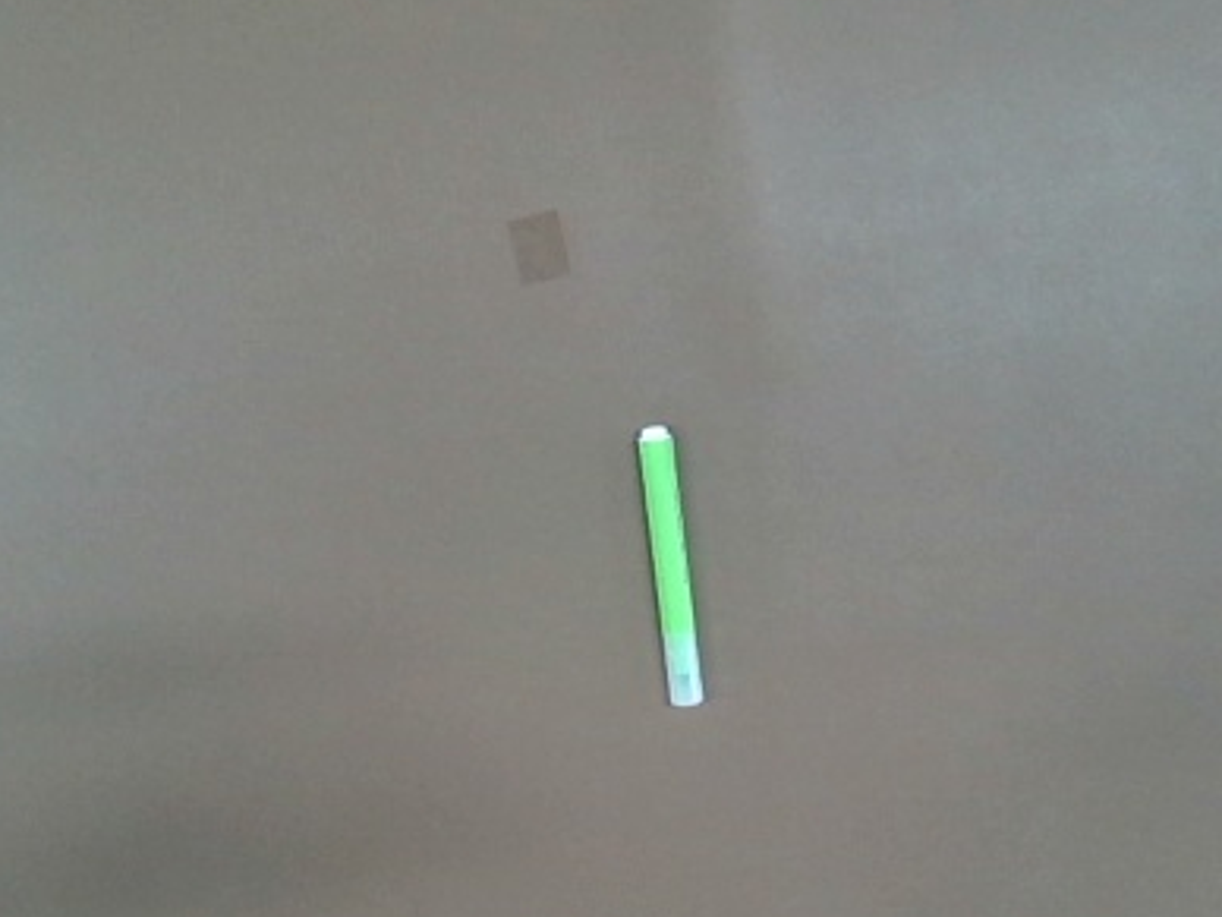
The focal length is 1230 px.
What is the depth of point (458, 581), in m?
0.582
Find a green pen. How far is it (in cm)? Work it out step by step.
Location: (656, 445)
Opposite edges: (654, 426), (687, 705)
Size in pixels = sqrt((687 - 654)^2 + (705 - 426)^2) = 281 px
Actual size: about 13.4 cm
Depth = focal length * actual size / size in pixels = 1230 * 13.4 / 281 = 58.7 cm
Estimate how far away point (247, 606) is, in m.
0.583
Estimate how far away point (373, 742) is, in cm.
59.2
